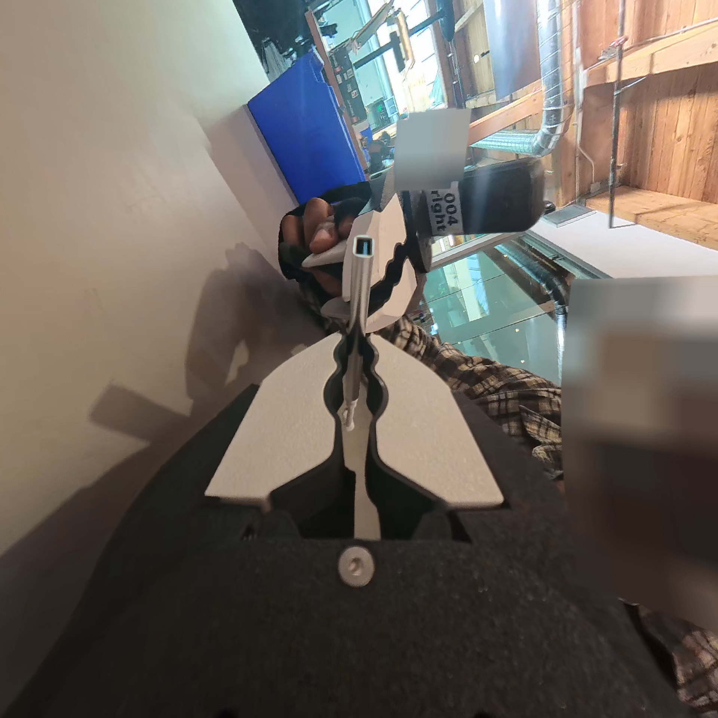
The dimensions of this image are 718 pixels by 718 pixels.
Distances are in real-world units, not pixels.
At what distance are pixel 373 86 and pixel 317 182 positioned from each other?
5801 millimetres

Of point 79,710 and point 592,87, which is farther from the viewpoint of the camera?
point 592,87

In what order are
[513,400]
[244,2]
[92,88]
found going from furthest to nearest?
[244,2]
[513,400]
[92,88]

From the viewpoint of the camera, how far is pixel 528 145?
3.512 meters

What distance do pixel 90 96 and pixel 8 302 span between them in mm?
132

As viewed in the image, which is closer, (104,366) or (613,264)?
(104,366)

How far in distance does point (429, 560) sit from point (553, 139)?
4.426 meters

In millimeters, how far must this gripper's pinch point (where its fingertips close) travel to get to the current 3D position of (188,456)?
89

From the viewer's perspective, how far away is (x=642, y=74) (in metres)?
2.415

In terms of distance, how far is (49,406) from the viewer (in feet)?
0.315

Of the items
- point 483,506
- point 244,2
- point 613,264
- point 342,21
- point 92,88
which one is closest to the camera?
point 483,506

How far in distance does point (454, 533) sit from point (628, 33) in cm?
478.8

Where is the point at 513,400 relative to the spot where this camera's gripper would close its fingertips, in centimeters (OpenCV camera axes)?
(21.2, 6.7, 27.0)

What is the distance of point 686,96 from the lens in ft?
8.268

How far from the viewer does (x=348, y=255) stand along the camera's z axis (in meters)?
0.153

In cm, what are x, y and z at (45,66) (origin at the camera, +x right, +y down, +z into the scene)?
(-14.0, -13.1, 13.5)

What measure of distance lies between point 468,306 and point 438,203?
147.84 inches

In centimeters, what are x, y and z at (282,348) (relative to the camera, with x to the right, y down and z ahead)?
(-6.5, -0.9, 25.6)

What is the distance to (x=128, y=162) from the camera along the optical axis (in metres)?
0.162

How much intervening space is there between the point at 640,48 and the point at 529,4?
114.2cm

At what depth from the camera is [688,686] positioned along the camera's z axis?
221 mm

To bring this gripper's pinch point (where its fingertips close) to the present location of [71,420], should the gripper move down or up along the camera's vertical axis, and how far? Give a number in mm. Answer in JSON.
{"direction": "down", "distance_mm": 30}

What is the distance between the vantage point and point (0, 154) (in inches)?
4.21

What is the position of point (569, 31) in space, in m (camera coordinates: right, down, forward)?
(1.872, -2.914, 2.681)

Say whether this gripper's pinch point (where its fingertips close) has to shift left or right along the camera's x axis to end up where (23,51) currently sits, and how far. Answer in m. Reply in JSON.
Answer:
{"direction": "left", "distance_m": 0.142}

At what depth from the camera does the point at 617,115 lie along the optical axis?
2618 mm

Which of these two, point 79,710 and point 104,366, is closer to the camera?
point 79,710
